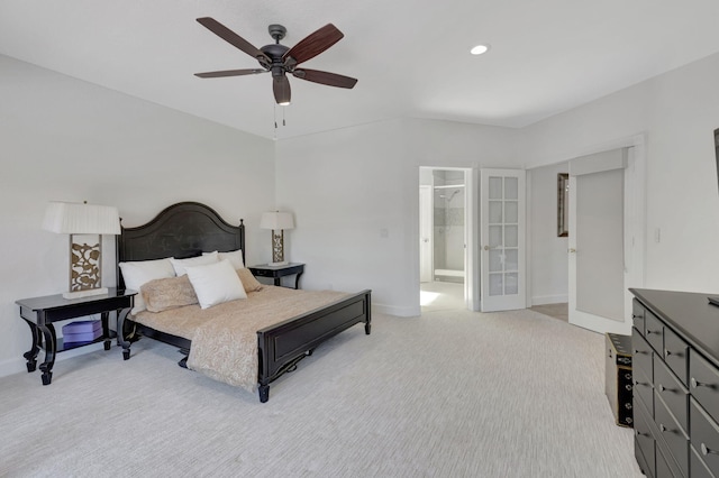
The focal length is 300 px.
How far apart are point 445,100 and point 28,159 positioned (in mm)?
4198

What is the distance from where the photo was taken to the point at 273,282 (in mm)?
4953

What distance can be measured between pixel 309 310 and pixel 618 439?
2.28 m

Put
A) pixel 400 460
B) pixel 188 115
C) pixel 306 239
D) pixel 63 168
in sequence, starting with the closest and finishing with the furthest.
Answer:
1. pixel 400 460
2. pixel 63 168
3. pixel 188 115
4. pixel 306 239

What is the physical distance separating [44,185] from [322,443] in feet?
11.1

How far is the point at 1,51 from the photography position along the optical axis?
255cm

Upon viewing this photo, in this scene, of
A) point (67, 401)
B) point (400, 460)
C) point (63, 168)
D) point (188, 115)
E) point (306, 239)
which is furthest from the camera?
point (306, 239)

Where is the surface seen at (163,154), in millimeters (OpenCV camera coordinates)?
(-2406, -1041, 3742)

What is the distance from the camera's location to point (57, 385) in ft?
8.07

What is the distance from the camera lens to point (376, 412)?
208cm

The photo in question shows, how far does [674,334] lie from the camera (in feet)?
3.82

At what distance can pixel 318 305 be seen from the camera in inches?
117

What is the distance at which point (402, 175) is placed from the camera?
4.27 m

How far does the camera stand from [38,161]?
2.80 m

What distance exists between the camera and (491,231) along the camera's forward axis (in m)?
4.49

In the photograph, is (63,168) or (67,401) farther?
(63,168)

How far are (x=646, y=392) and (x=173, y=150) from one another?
4.78 metres

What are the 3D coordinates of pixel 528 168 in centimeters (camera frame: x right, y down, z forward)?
(251, -104, 452)

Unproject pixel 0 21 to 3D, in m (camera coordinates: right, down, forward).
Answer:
(-2.58, -1.56, 2.19)

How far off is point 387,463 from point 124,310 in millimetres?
2786

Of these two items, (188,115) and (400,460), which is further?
(188,115)

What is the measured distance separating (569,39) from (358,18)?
1.69 metres
